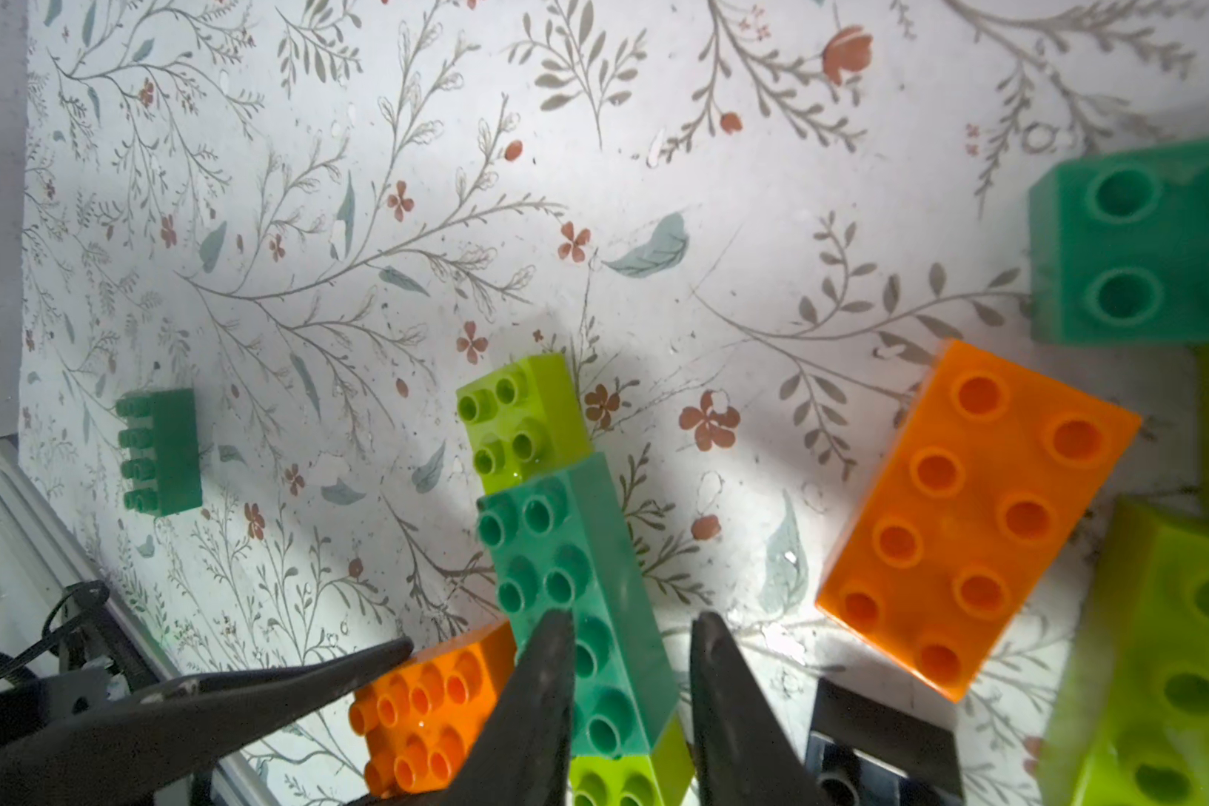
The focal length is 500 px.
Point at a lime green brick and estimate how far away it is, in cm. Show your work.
Location: (521, 414)
Opposite edges: (468, 440), (578, 402)
Size in pixels = √((578 - 468)² + (440 - 402)²) = 116 px
Real size ≈ 3.4 cm
Distance = focal length × real size / size in pixels = 500 × 3.4 / 116 = 14.7 cm
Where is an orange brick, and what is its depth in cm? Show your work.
Location: (1010, 448)
Opposite edges: (875, 646), (1049, 379)
Size in pixels = √((1049 - 875)² + (646 - 379)²) = 319 px
Real size ≈ 6.2 cm
Distance = focal length × real size / size in pixels = 500 × 6.2 / 319 = 9.7 cm
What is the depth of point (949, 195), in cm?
11.4
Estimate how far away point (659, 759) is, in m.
0.127
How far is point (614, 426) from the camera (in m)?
0.158
